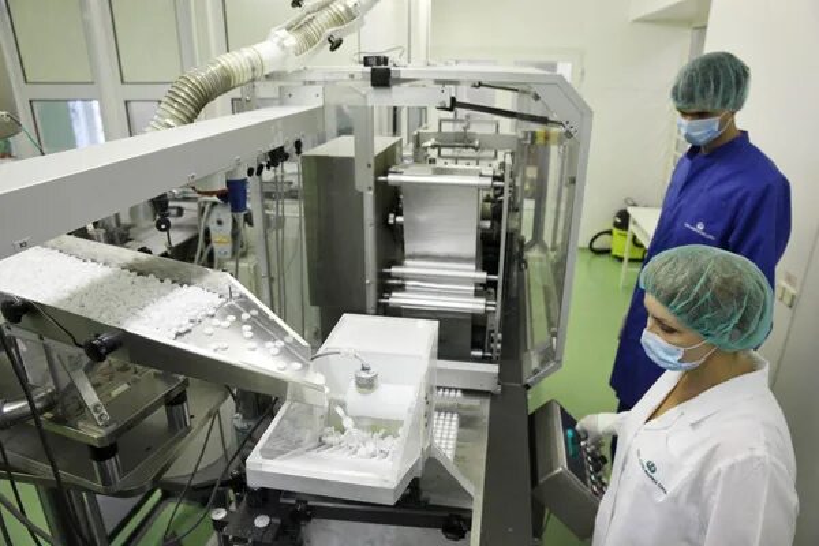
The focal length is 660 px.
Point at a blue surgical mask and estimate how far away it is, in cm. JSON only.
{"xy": [669, 352], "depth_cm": 131.5}
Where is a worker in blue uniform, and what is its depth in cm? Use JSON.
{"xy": [709, 197], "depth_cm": 181.8}
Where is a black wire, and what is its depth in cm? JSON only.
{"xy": [191, 475], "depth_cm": 168.5}
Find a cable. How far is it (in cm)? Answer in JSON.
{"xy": [302, 246], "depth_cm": 187.3}
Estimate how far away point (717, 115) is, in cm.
181.6
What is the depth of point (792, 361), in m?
1.98
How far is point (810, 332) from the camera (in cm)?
188.6
